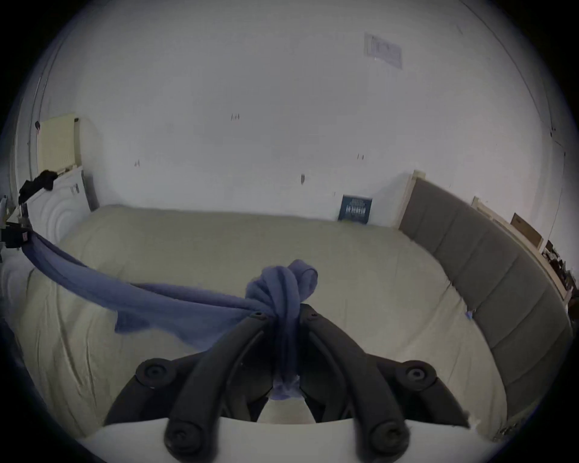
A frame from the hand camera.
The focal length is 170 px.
Q: Estimate the distance from the camera to pixel <262, 134>. [centimetres] Digits only.
A: 68.3
Q: Tell me the distance from the camera to pixel <431, 267>. [centimetres] Digits only.
A: 49.9
Q: How long would a straight line from pixel <258, 140> to pixel <262, 134> be? [centimetres] Digits only.
A: 3.6
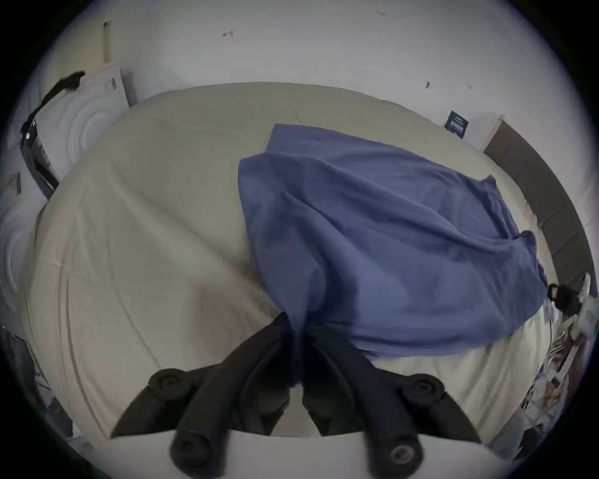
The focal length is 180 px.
Q: Estimate the distance from the camera to pixel <260, 107>. [centimetres] Digits only.
A: 30.5
Q: Tell me the distance from the camera to pixel <381, 109>. [centimetres] Digits only.
A: 44.6
Q: How long would a straight line from pixel <260, 107> to pixel <412, 206> be? [centimetres] Digits only.
A: 35.3
